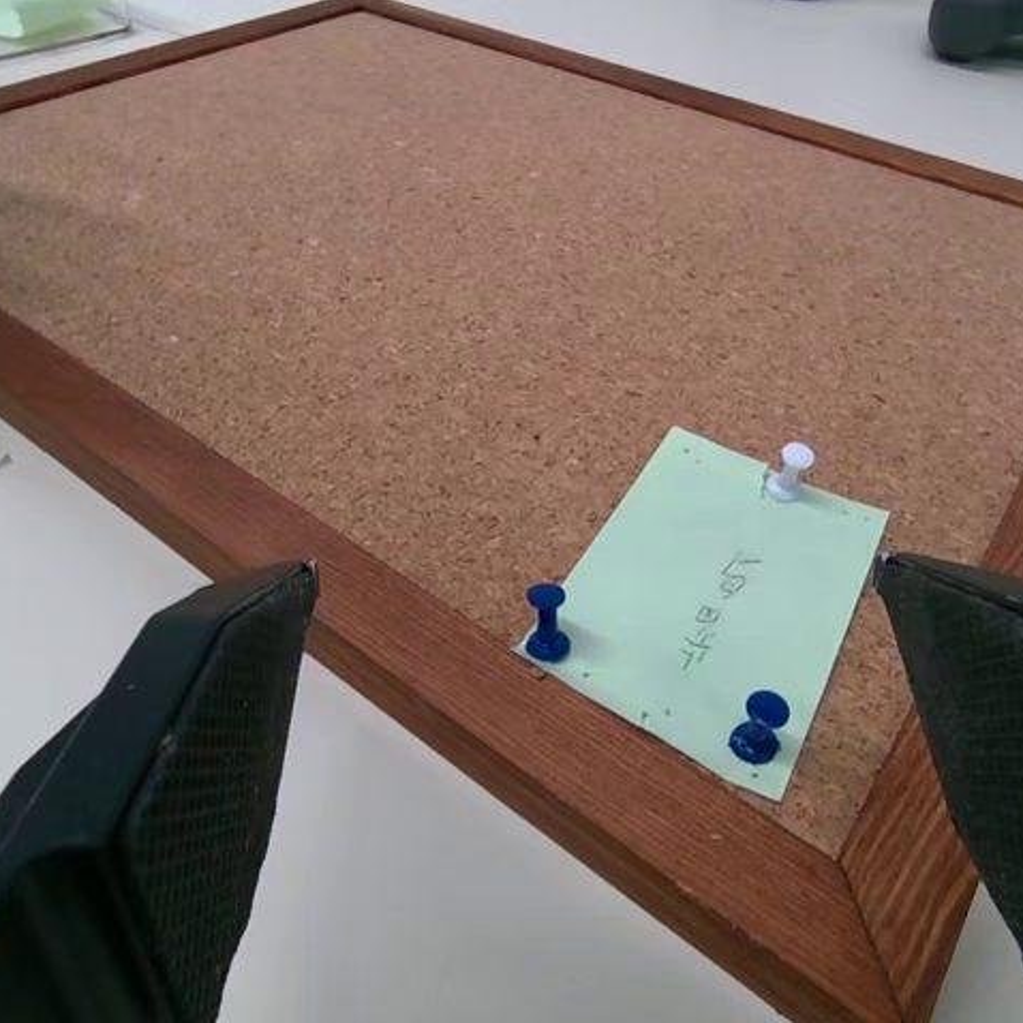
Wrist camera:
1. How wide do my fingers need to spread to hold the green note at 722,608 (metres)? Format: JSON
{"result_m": 0.050}
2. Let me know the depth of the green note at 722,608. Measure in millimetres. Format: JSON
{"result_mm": 159}
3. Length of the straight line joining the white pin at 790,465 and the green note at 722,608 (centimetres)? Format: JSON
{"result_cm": 3.6}
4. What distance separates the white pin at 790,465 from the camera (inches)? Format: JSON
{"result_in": 6.8}
